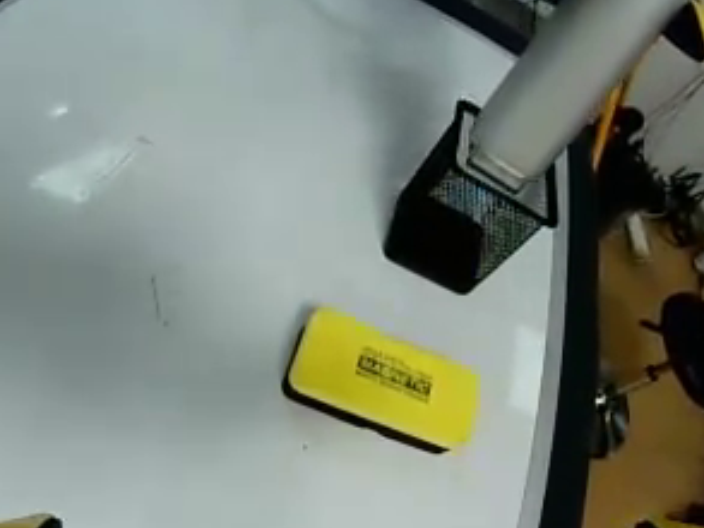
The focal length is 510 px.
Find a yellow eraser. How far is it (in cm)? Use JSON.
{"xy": [371, 380], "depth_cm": 27.2}
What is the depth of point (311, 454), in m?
0.268
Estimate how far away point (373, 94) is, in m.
0.435
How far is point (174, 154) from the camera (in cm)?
32.5
